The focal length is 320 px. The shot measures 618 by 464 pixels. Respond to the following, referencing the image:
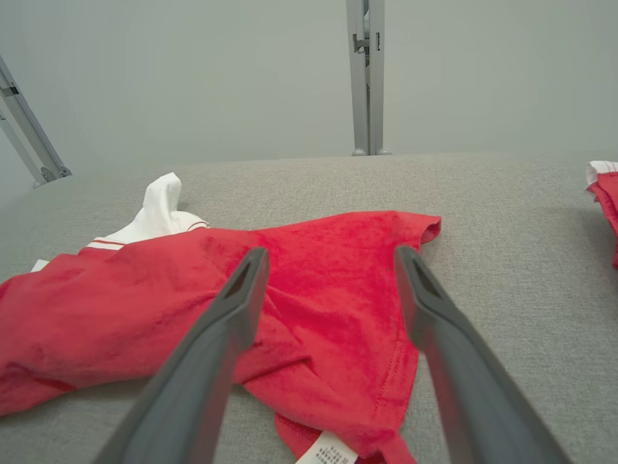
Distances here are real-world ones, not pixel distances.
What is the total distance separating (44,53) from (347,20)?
0.808 m

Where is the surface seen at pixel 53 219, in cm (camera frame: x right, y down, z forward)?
(-35.0, -1.7, 43.8)

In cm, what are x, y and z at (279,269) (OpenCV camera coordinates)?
(-2.4, 3.2, 27.0)

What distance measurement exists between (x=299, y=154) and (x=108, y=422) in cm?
74.9

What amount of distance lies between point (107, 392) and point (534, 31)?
87.5 centimetres

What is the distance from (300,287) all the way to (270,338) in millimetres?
72

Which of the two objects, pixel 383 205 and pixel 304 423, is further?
pixel 383 205

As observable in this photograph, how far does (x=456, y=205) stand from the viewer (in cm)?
33.5

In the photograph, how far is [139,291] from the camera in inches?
8.68

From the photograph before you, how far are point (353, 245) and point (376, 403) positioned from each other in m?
0.130

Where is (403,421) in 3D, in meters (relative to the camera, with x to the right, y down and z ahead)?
(0.056, 0.112, 0.184)

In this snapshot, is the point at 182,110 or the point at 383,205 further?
the point at 182,110

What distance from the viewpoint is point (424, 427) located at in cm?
18.0

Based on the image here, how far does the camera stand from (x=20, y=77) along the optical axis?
88.7cm

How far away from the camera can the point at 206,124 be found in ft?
2.869

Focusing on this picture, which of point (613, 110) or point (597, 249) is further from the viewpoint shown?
point (613, 110)

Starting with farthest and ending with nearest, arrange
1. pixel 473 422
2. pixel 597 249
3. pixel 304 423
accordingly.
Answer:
1. pixel 597 249
2. pixel 304 423
3. pixel 473 422

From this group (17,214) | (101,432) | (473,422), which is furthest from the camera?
(17,214)

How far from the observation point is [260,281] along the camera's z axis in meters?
0.100

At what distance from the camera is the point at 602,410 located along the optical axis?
16.9 centimetres

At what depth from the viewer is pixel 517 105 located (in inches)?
27.05

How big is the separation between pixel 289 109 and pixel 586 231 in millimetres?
686

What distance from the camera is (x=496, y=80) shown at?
2.191ft
